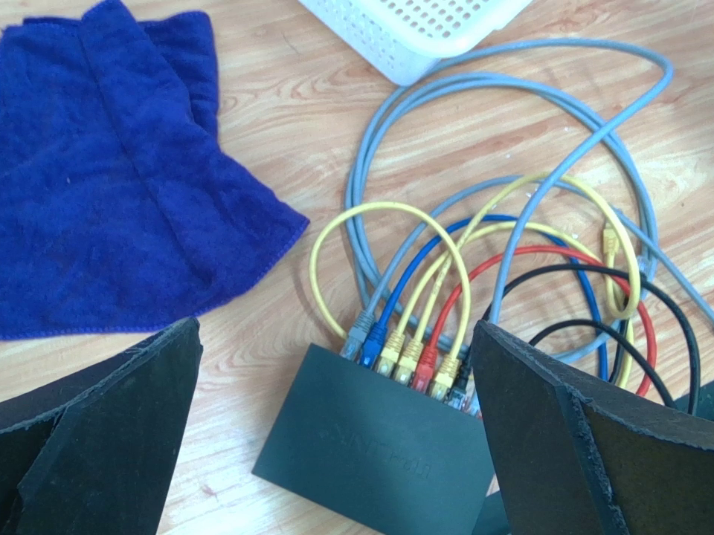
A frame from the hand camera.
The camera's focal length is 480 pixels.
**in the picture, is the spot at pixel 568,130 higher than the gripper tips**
Yes.

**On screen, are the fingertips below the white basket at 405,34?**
Yes.

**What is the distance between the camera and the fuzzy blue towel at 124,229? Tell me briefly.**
It's about 38.1 cm away.

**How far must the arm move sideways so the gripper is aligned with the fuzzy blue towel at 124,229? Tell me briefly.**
About 16.9 cm left, I think.

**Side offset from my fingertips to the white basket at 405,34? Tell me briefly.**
My estimate is 4.6 cm right.

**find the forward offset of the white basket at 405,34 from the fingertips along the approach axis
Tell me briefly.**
The white basket at 405,34: 26.1 cm.

